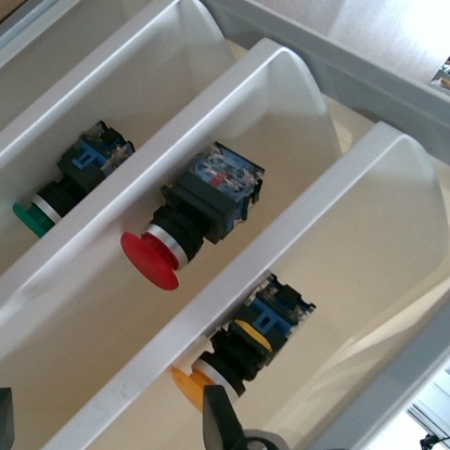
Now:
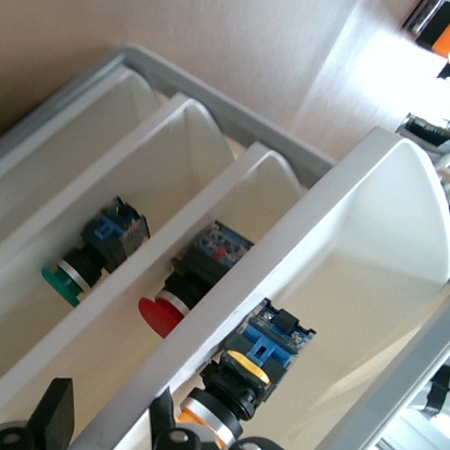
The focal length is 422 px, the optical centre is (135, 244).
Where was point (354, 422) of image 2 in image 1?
[380, 380]
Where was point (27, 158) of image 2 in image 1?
out of view
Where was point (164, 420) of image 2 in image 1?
on the gripper
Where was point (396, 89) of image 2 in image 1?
[442, 19]
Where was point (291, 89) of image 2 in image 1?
[317, 12]
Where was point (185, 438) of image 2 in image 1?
on the gripper
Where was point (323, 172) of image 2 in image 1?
[350, 70]
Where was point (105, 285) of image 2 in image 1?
[74, 215]
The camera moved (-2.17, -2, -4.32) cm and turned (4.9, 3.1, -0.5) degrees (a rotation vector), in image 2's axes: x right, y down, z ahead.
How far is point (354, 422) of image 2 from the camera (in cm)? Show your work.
Match in image 1: (380, 380)
Lens distortion: small
Corrected for the turn = (380, 380) rotated by (-4.9, -3.1, 0.5) degrees = (356, 418)
Shift in y = 418 − 422 = -4 px, too small to triangulate
Estimated depth ≈ 18.5 cm
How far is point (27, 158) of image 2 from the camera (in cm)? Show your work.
Match in image 1: out of view, so can't triangulate
Estimated depth ≈ 30.2 cm
